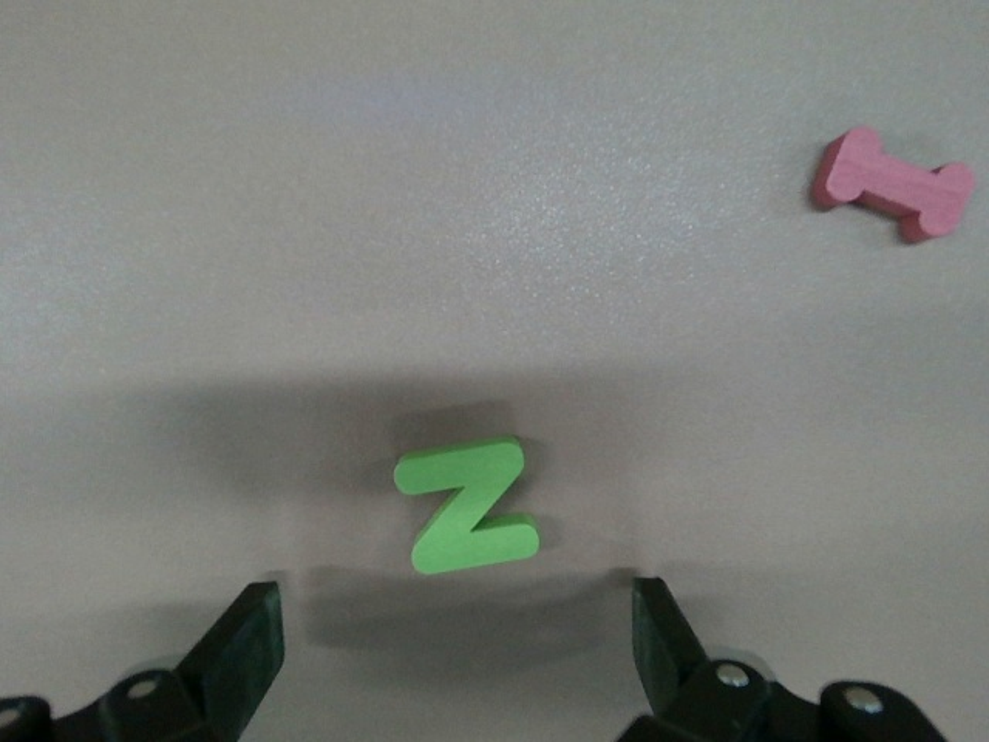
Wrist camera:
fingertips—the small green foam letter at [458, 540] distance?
0.029 metres
